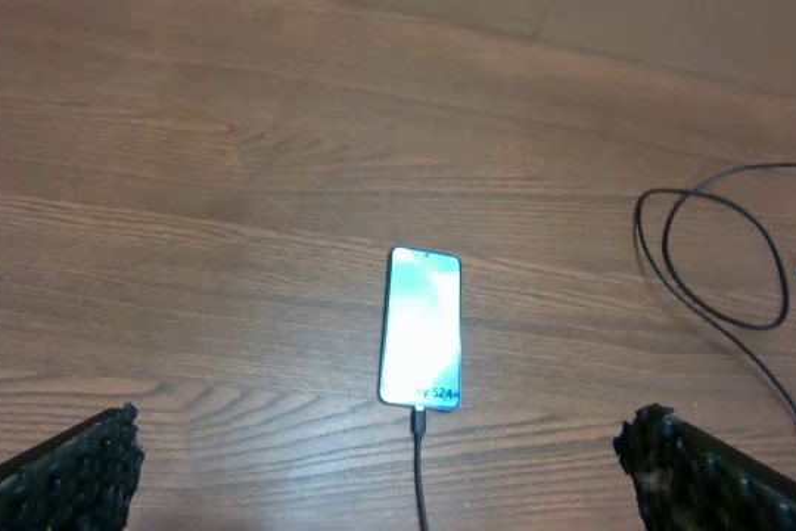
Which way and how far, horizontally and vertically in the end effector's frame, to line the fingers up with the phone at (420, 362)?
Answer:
0.049 meters right, 0.207 meters down
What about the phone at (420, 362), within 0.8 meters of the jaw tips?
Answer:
Yep
